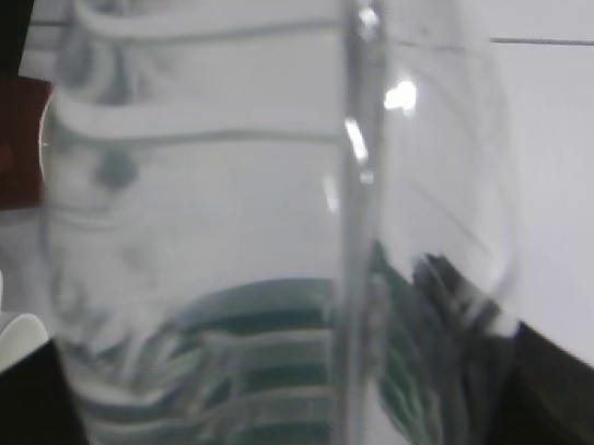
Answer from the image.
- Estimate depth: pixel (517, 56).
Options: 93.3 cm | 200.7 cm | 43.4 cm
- 43.4 cm
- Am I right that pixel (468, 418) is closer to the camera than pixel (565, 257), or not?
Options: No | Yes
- Yes
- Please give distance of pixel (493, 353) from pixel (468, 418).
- 1.6 cm
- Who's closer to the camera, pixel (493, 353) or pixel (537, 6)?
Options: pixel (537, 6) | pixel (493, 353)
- pixel (493, 353)
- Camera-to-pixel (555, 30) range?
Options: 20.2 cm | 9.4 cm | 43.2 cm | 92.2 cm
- 43.2 cm
